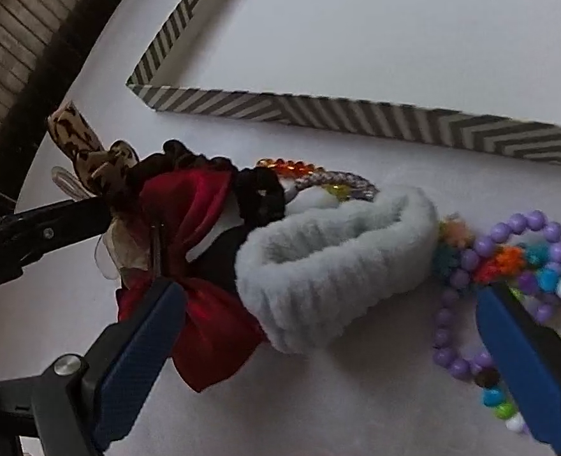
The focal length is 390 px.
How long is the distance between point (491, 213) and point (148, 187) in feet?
0.570

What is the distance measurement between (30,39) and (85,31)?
0.334ft

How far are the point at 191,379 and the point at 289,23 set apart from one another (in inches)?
10.08

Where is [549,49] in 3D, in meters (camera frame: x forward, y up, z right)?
(0.175, 0.104, 0.160)

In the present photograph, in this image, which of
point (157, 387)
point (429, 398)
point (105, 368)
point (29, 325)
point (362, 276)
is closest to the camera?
point (105, 368)

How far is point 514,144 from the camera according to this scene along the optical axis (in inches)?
6.17

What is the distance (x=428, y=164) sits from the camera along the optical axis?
0.191 metres

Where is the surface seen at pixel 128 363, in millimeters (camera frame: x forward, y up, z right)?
(84, -33, -36)

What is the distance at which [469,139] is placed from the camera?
0.170 metres

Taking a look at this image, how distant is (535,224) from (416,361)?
81 millimetres

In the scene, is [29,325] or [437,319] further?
[29,325]

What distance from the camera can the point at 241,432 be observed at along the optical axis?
191 millimetres

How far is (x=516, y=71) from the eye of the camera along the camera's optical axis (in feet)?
0.597

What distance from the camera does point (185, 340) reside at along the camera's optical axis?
0.565 ft

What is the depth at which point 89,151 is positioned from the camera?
0.599 feet

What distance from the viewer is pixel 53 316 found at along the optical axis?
0.953 ft

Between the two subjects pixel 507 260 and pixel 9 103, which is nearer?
pixel 507 260
